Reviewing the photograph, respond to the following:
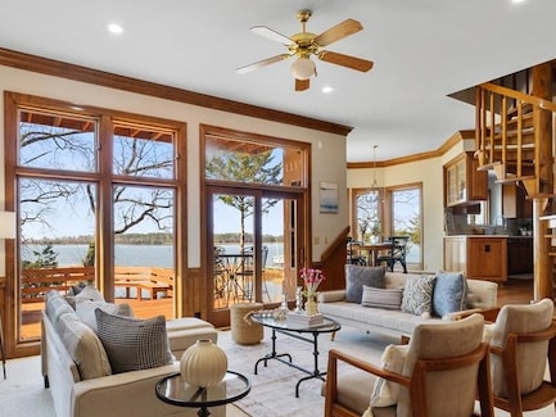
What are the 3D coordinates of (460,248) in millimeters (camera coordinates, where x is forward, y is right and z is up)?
(8008, 3461, -775)

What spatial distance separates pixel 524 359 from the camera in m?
2.24

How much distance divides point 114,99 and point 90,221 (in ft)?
4.74

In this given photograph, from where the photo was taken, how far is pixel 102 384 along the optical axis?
1.75m

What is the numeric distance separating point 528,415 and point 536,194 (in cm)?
287

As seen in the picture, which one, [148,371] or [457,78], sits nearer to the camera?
[148,371]

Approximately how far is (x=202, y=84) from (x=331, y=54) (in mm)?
2079

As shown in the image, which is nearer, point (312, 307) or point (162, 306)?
point (312, 307)

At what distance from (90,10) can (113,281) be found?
9.10 feet

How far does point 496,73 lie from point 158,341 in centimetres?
474

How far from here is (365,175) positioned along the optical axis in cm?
1028

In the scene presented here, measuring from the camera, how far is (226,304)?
5.62 metres

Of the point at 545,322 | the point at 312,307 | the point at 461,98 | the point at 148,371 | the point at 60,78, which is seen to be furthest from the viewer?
the point at 461,98

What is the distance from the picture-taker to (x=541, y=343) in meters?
2.30

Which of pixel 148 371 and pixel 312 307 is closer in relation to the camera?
pixel 148 371

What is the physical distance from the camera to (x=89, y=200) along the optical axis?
462 cm

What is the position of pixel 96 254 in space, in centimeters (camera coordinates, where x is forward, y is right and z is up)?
(460, -208, -53)

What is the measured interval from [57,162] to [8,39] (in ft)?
4.06

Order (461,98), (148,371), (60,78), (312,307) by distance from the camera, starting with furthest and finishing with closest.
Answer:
(461,98) > (60,78) > (312,307) > (148,371)

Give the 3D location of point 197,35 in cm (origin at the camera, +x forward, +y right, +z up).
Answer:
(384, -75, 158)

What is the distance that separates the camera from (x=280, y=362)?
3922 mm

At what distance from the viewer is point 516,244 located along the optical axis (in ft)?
30.2

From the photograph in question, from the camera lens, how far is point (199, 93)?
211 inches
